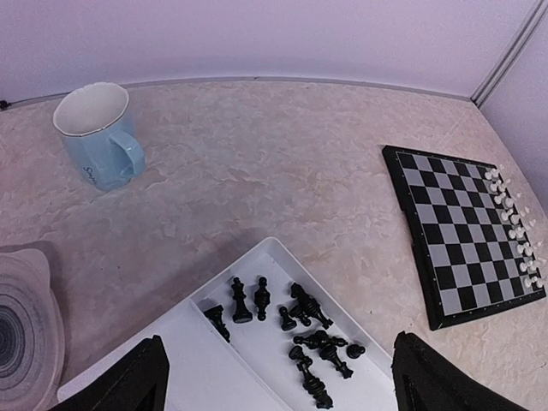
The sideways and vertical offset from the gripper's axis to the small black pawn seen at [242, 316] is 1.2 in left and 5.1 in down.
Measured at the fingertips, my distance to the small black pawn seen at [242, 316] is 7.6 in.
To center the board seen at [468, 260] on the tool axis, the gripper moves 10.7 in right and 5.5 in down.
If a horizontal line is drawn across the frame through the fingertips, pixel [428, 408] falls below it.
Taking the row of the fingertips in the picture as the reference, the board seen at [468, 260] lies above it.
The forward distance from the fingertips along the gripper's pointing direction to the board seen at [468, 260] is 8.9 in.
